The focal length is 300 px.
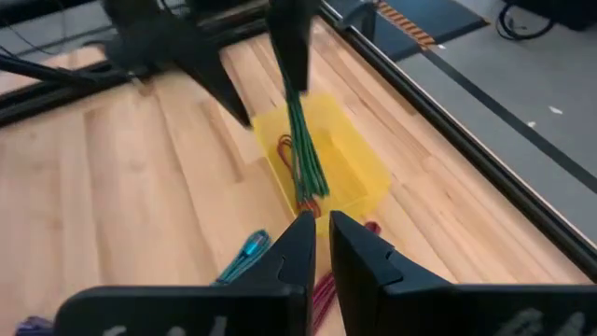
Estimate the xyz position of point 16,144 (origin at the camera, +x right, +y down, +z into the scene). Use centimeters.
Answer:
(-49.0, -4.8, 52.9)

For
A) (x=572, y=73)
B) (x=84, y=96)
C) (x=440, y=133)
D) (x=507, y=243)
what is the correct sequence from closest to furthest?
(x=507, y=243), (x=440, y=133), (x=84, y=96), (x=572, y=73)

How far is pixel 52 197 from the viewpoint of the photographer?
46.1cm

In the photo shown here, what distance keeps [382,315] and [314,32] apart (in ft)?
2.218

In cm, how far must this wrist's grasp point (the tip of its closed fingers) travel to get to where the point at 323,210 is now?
31.1

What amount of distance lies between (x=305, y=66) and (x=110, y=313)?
246mm

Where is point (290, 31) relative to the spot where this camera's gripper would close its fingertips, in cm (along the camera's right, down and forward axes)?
(-1.4, -12.9, 12.9)

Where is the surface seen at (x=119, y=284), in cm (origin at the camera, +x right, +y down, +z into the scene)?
(-22.1, 14.2, 38.1)

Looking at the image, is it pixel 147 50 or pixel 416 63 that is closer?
pixel 147 50

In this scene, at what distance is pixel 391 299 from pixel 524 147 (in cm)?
184.2

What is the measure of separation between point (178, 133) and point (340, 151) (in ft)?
0.896

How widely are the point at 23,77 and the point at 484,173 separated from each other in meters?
0.877

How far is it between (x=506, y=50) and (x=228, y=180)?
2184 mm

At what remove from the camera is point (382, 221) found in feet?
1.328

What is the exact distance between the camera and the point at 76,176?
480 mm

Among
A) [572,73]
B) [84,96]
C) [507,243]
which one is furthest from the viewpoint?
[572,73]

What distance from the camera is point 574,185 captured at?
138.0cm

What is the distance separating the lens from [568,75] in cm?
175.7

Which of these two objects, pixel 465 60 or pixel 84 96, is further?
pixel 465 60

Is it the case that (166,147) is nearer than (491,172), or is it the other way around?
(491,172)

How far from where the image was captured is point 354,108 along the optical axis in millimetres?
520

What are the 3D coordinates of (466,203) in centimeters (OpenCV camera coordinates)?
(23.4, 4.4, 41.2)

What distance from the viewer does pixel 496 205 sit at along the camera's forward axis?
408 millimetres

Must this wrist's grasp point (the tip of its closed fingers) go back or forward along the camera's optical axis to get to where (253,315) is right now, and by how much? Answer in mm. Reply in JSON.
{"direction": "back", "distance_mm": 73}

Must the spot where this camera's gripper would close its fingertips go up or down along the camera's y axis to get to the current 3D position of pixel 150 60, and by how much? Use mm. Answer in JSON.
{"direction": "up", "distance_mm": 82}

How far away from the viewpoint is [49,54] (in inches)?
26.53

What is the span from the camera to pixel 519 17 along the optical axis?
6.751 ft
